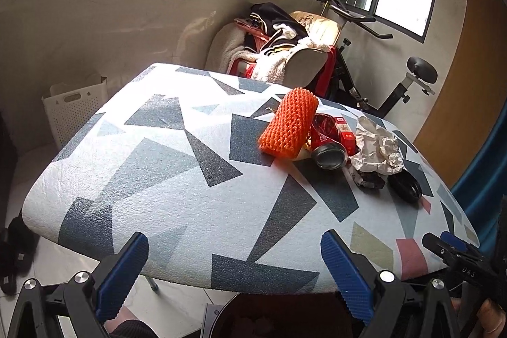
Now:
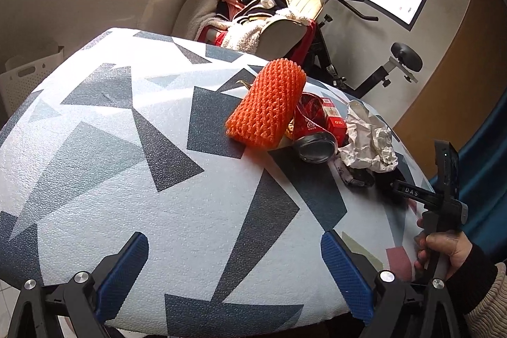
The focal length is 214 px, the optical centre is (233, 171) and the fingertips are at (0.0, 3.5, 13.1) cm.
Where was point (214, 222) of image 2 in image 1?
[250, 208]
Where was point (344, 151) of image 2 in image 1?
[354, 158]
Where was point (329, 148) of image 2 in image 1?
[339, 156]
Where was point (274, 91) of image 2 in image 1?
[292, 113]
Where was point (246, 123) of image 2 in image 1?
[273, 138]
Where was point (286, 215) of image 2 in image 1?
[305, 206]
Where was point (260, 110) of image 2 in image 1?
[283, 128]
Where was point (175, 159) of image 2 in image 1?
[221, 166]
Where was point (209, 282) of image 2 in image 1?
[246, 247]
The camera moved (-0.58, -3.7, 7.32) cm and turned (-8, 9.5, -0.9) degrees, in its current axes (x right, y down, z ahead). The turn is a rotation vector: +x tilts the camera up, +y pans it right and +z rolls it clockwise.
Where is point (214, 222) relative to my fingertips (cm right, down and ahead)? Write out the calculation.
Same point in image 1: (250, 208)
Lens distortion: small
With the camera's turn undone = (250, 208) rotated by (8, -9.5, 0.9) degrees = (214, 178)
Shift in y = 178 - 222 = -44 px
Pixels from centre = 178 - 171 = 7 px
Depth = (focal length · move down - pixels from centre · move ahead) / shift = (214 · (-3.7) - 7 · 7.32) / (-44) = (-791.8 - 51.24) / (-44) = -843.04 / (-44) = 19.2 cm
Right of the camera = (x - centre x) · depth / focal length = (214 - 233) · 19.2 / 214 = -1.7 cm
Down from the camera = (y - centre y) · depth / focal length = (222 - 171) · 19.2 / 214 = 4.6 cm
From the fingertips = (right, down, depth) - fingertips = (-1.7, 4.6, 19.2) - (0.0, 3.5, 13.1) = (-1.7, 1.1, 6.1) cm
Between the fingers? no
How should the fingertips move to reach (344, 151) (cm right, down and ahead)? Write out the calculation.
Same point in image 1: (354, 158)
Lens distortion: too large to triangulate
Estimated depth ≈ 27.0 cm
Right of the camera ≈ 15.6 cm
Down from the camera ≈ -2.8 cm
From the fingertips = (right, down, depth) - fingertips = (15.6, -2.8, 27.0) - (0.0, 3.5, 13.1) = (15.6, -6.3, 13.9) cm
Between the fingers? no
